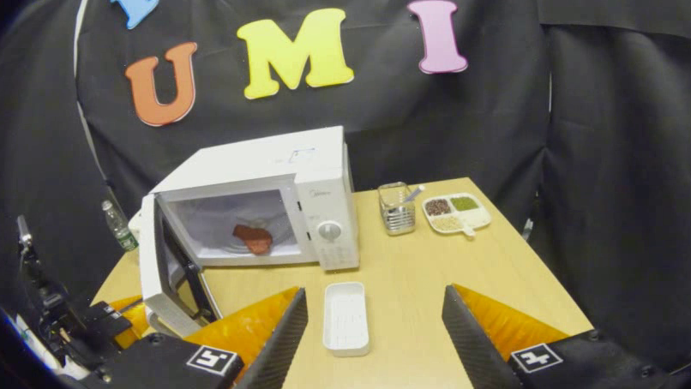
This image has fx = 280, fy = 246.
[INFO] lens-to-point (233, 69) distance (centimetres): 76.7
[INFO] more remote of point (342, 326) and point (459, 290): point (342, 326)
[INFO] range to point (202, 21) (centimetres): 65.3
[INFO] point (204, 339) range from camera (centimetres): 8.4
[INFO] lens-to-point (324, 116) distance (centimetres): 86.9
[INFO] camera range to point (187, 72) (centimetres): 73.3
